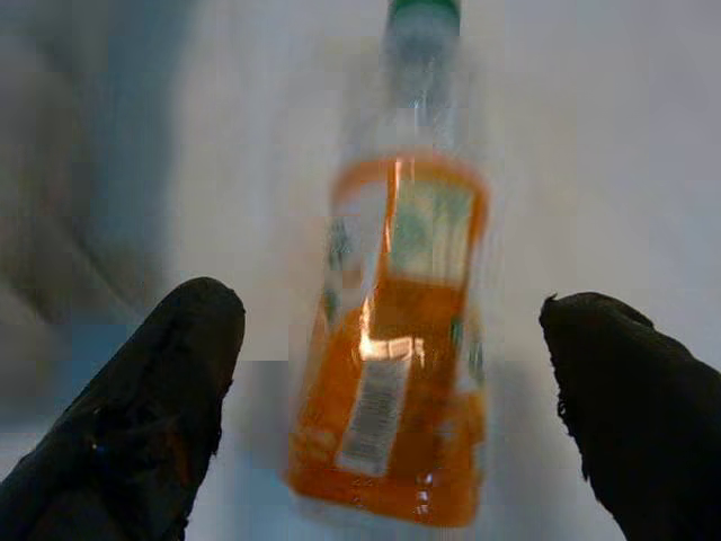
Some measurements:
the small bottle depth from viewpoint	130 mm
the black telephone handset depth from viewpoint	Not visible
